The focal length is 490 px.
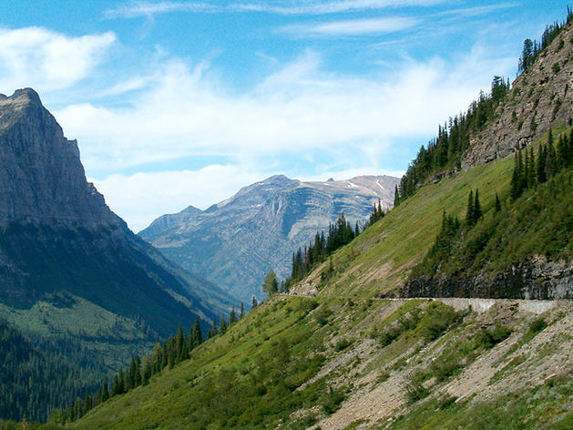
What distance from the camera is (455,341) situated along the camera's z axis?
36112mm

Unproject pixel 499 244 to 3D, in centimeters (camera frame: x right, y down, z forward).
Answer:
(2636, 366, 6110)

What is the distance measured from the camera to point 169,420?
71579 mm

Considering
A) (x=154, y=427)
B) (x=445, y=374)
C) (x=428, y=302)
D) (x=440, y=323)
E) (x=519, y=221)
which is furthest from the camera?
(x=154, y=427)

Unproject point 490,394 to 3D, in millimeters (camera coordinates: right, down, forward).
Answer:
(10425, 9144, 25239)

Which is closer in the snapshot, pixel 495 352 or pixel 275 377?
pixel 495 352

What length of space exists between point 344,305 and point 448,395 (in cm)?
4272

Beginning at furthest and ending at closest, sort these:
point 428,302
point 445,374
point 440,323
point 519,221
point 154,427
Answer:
point 154,427
point 519,221
point 428,302
point 440,323
point 445,374

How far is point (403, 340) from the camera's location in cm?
4461

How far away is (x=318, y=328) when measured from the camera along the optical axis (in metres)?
70.2

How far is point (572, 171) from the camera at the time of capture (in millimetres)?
64586

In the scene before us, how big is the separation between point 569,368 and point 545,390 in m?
1.70

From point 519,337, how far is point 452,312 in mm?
11139

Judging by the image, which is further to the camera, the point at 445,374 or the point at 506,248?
the point at 506,248

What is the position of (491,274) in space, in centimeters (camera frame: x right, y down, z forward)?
(2373, 691, 5719)

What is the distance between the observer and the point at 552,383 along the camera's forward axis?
72.6 feet

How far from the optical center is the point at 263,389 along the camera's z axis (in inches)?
2212

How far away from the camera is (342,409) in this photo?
128ft

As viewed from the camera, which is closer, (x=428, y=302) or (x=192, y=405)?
(x=428, y=302)

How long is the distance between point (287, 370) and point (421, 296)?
2462 centimetres

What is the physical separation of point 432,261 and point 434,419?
2004 inches

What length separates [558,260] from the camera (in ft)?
156

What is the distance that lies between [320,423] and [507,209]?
1809 inches
